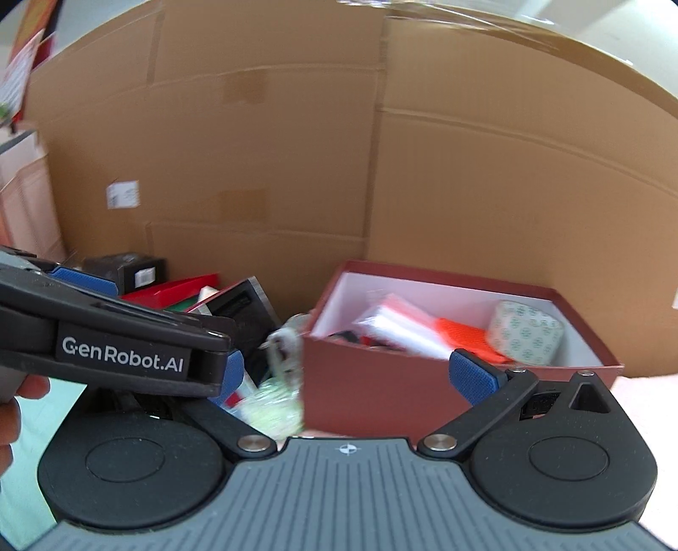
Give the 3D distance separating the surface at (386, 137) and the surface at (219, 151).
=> The segment joining the surface at (386, 137) and the surface at (219, 151) has a length of 18.7cm.
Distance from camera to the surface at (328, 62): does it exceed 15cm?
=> yes
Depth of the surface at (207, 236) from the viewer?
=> As far as I can tell, the surface at (207, 236) is 35.4cm from the camera.
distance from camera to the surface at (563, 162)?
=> The camera's distance to the surface at (563, 162) comes out to 26.0cm.
